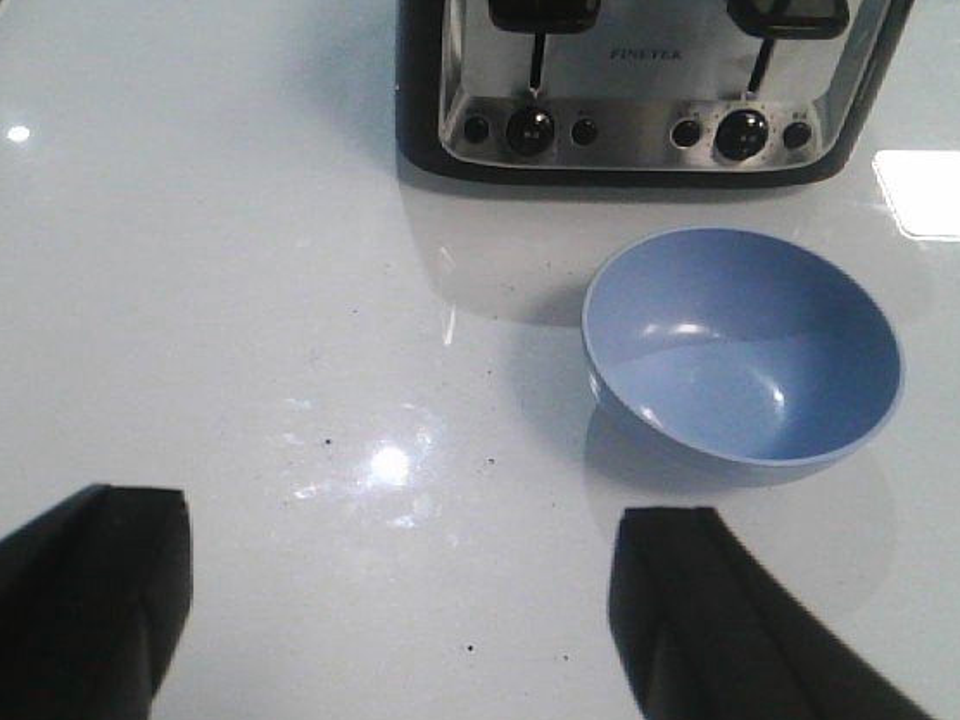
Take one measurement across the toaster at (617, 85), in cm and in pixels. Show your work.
Physical size: about 25.0 cm
Edge pixels: (396, 85), (877, 85)
Size in pixels = 877 - 396 = 481 px
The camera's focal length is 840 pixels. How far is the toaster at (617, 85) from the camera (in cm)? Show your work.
Distance = focal length * physical size / size in pixels = 840 * 25.0 / 481 = 43.7 cm
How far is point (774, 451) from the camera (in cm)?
38.7
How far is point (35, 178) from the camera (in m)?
0.52
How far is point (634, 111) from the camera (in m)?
0.46
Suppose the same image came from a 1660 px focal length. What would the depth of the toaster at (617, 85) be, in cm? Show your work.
Distance = focal length * physical size / size in pixels = 1660 * 25.0 / 481 = 86.3 cm
